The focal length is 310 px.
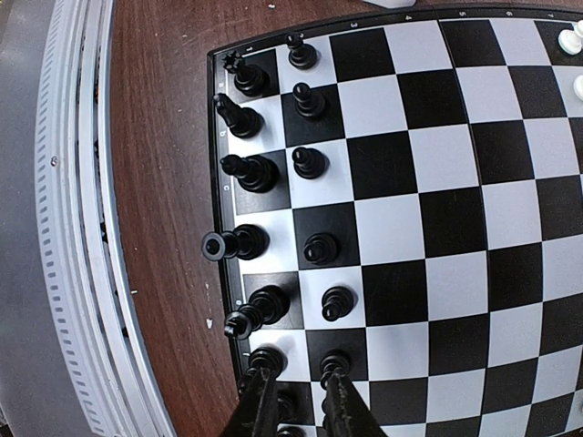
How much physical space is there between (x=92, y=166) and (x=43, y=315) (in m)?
0.180

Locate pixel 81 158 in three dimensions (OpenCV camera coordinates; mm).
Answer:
(-190, -51, 226)

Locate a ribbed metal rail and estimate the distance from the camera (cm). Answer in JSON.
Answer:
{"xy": [73, 228], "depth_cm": 22.5}

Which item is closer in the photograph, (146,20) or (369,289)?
(369,289)

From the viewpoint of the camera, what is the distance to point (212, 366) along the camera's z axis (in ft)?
0.614

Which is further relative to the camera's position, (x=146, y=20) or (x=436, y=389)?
(x=146, y=20)

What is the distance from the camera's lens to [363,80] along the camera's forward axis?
5.82 inches

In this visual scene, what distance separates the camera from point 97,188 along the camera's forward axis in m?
0.219

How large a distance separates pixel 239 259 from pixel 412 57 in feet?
0.459

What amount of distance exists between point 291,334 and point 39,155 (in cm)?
31.2

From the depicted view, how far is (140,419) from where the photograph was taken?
0.676ft

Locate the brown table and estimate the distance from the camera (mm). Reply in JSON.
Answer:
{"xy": [164, 137], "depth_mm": 200}

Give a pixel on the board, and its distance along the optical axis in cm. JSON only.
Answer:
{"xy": [428, 182], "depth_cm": 13.9}

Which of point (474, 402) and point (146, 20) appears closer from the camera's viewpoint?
point (474, 402)

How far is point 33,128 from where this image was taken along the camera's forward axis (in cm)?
25.3

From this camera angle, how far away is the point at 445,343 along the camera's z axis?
0.439 feet

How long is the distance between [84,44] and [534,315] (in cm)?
43.4

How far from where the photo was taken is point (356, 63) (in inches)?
5.86

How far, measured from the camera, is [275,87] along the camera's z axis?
161 millimetres

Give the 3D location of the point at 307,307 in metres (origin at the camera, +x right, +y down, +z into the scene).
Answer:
(0.006, 0.046, 0.153)
